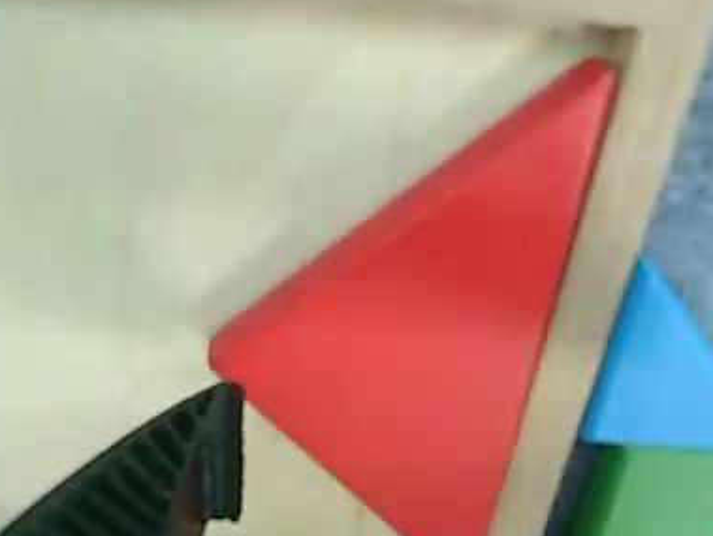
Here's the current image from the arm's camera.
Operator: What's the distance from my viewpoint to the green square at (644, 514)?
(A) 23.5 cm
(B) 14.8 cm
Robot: B
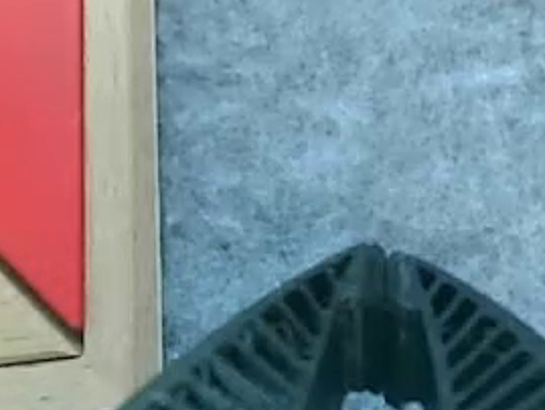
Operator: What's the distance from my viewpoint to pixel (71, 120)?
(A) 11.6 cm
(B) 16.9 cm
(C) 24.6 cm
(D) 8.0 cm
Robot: B
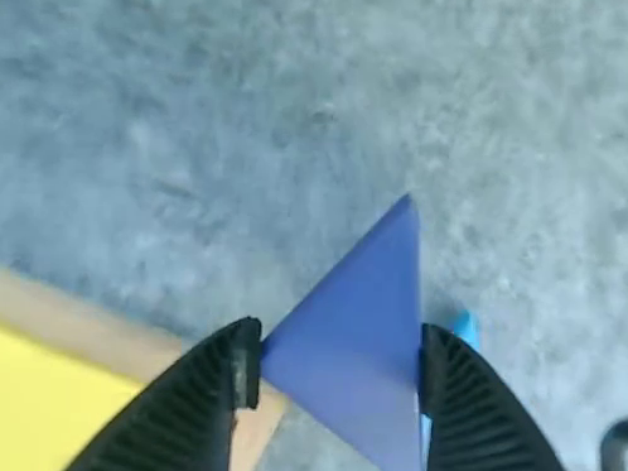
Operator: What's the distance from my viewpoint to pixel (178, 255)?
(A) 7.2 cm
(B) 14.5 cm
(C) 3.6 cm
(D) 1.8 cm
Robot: B
